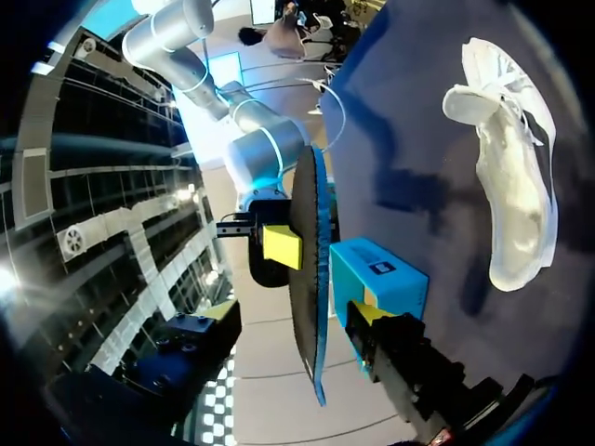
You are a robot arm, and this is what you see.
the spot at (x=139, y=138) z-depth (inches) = 131.6
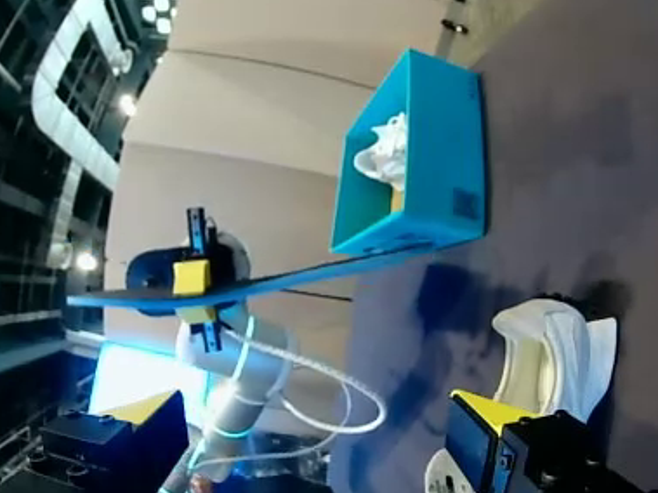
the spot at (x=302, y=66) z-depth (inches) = 86.2
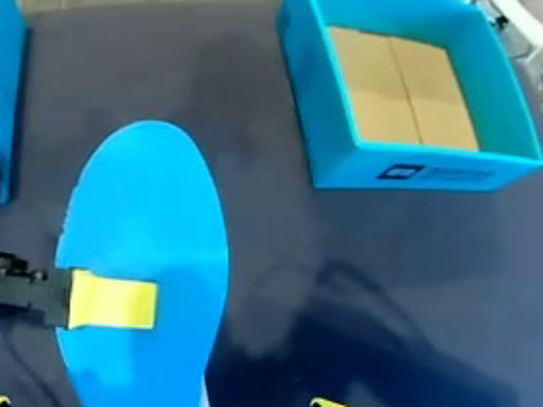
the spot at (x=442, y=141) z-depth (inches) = 26.2
